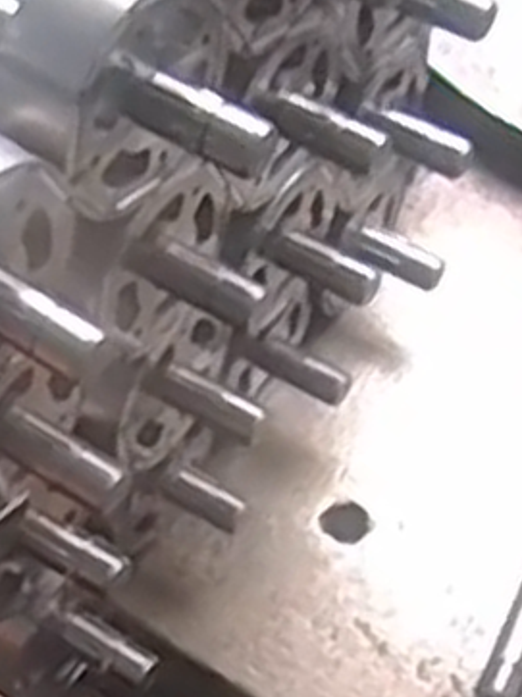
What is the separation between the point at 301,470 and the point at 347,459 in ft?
0.051

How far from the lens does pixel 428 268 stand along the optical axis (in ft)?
1.464

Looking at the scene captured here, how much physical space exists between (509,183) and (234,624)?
19.2 centimetres

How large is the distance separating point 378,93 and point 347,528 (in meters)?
0.133

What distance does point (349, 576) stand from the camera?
419mm

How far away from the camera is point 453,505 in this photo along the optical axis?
1.413 feet

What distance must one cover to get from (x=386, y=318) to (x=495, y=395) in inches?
1.84

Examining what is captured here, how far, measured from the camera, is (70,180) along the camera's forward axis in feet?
0.876

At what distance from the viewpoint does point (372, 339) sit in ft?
1.530

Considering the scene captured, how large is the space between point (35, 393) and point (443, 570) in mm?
163

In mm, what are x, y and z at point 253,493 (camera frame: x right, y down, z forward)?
(-3, 46, 434)

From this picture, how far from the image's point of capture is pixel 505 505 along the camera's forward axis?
428mm

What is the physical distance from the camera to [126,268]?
0.995 feet

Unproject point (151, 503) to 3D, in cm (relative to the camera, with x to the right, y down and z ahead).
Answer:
(-3.2, 4.5, 40.0)

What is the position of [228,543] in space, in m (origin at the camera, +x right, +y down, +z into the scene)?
(-0.010, 0.060, 0.424)

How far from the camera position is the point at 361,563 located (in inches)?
16.57

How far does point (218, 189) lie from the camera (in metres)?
0.323
